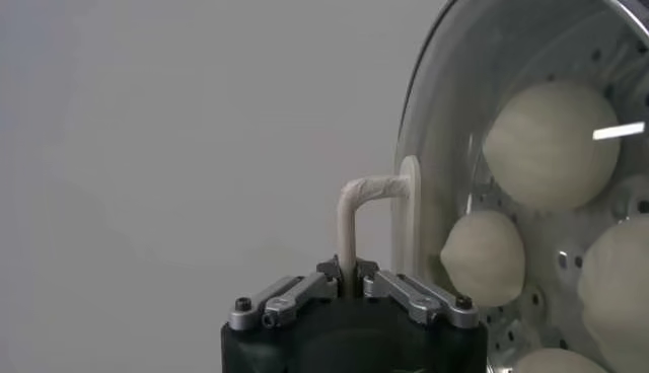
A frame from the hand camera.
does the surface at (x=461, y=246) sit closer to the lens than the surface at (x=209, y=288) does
Yep.
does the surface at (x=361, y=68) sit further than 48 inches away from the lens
Nope.
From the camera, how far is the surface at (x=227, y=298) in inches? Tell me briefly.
About 18.6 inches from the camera.
